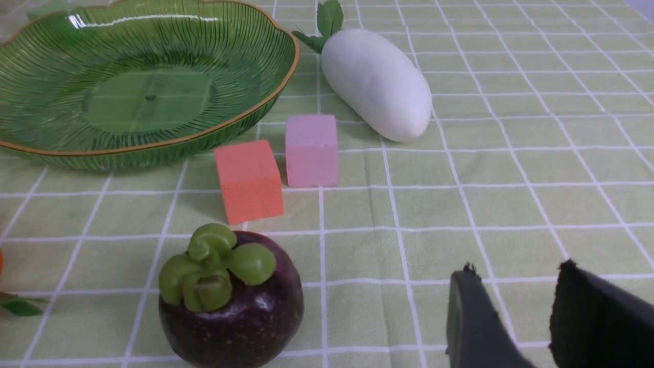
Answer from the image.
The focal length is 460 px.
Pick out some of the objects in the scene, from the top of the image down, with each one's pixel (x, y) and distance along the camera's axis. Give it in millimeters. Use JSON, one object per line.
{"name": "white radish", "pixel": [372, 75], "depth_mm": 330}
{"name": "green glass bowl", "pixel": [124, 84], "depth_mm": 405}
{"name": "pink cube", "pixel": [312, 148], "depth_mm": 293}
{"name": "red cube", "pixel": [249, 174], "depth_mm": 272}
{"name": "purple mangosteen", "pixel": [234, 299], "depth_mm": 191}

